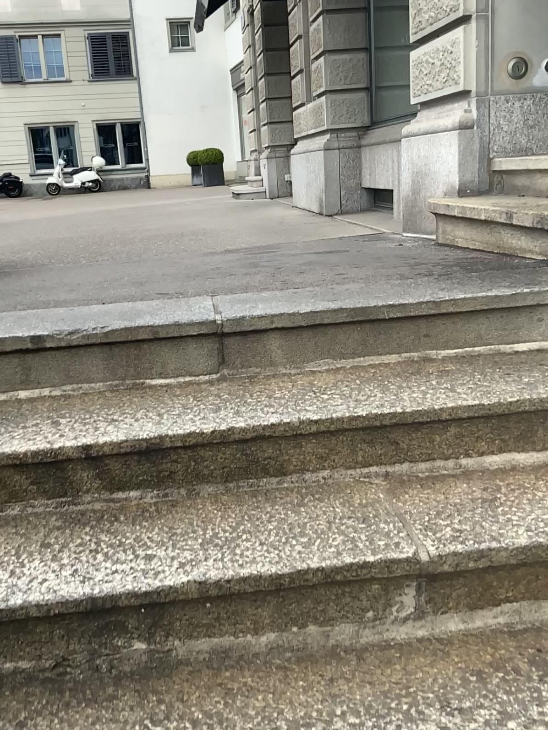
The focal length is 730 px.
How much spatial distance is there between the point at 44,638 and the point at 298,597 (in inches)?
18.8

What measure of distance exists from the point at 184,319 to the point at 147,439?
40 cm

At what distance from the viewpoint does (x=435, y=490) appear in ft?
5.32

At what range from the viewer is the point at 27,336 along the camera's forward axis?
1.86 metres

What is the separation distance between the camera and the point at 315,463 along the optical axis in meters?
1.68

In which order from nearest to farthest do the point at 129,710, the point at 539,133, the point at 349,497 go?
the point at 129,710
the point at 349,497
the point at 539,133

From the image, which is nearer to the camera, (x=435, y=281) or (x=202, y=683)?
(x=202, y=683)

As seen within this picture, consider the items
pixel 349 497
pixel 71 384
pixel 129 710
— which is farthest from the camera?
pixel 71 384

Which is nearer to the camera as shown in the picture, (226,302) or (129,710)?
(129,710)

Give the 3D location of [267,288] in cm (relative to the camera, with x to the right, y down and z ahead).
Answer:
(-2, -23, 220)

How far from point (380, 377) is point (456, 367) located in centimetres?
21

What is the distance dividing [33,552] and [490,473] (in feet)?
3.25

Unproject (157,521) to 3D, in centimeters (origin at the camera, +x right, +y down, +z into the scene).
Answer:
(-24, 33, 154)

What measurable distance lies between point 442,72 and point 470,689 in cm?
308

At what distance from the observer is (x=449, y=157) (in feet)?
11.7

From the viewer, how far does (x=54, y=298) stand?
2320 millimetres

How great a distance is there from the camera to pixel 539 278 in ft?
6.84

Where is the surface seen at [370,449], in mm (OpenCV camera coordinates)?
(222, 194, 1692)

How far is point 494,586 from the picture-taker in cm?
143

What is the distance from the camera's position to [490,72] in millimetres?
3291

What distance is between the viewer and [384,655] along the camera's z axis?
1390 millimetres

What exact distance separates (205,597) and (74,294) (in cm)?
128

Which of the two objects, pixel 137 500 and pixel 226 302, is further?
pixel 226 302
